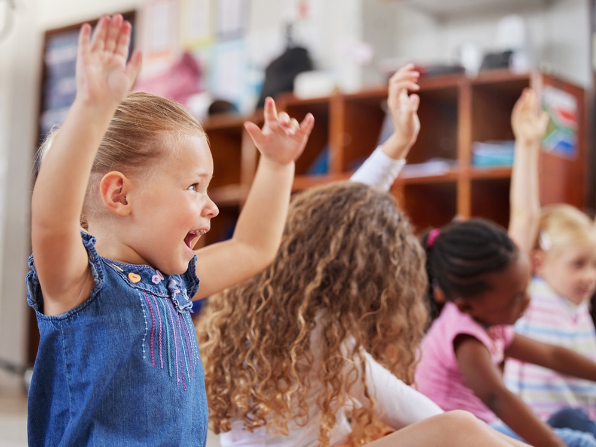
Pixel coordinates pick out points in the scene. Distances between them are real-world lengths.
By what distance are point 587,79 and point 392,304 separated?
2232mm

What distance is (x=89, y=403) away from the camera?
87 cm

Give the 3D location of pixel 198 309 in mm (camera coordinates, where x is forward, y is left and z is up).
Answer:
(3676, 481, -413)

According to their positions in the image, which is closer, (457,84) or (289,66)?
(457,84)

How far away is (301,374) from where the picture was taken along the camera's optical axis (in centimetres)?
128

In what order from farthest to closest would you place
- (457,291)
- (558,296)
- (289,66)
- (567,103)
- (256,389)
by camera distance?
(289,66) → (567,103) → (558,296) → (457,291) → (256,389)

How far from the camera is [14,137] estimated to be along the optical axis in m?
4.84

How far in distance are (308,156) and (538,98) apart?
3.90 feet

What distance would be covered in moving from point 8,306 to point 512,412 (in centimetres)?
398

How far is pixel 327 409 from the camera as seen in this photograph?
1250 mm

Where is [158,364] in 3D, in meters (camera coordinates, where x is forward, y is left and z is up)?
(0.91, 0.17, -0.17)

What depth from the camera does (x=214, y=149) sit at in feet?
13.2

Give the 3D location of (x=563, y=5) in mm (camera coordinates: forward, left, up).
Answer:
(3273, -1145, 940)

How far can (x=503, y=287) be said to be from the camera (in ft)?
5.28

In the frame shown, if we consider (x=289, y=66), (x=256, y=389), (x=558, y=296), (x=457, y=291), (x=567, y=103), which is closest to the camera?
(x=256, y=389)

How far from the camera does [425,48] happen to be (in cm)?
366

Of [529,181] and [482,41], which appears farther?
[482,41]

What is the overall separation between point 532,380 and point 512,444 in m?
1.07

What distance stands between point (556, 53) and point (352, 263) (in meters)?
2.35

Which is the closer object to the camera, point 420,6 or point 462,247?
point 462,247

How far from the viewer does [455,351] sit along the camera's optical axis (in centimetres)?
160

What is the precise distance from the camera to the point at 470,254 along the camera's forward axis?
64.6 inches

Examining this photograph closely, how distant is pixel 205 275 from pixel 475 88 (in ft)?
7.30
